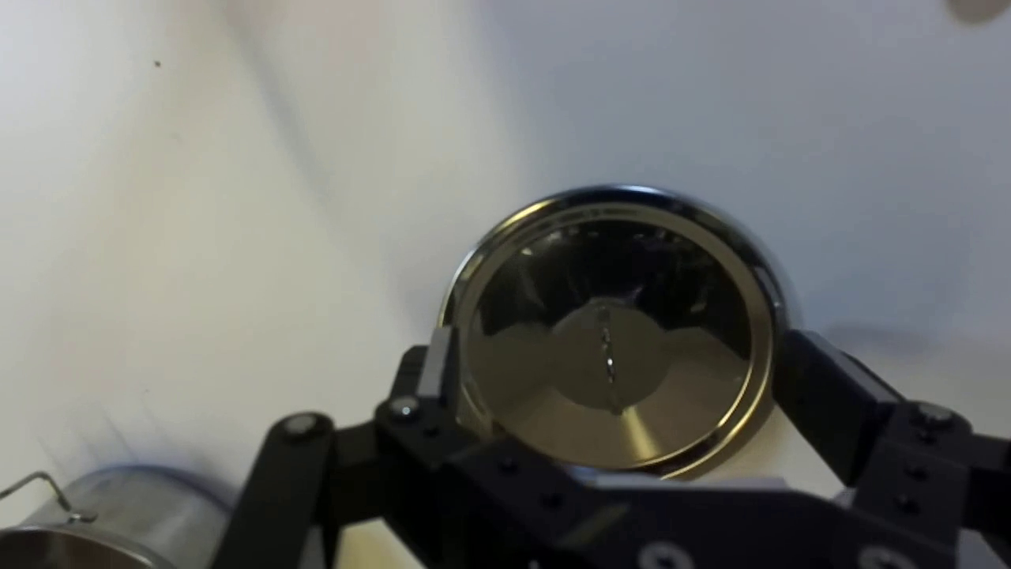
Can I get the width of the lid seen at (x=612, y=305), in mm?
That'd be about 94 millimetres.
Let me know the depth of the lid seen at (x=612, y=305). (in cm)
16.6 centimetres.
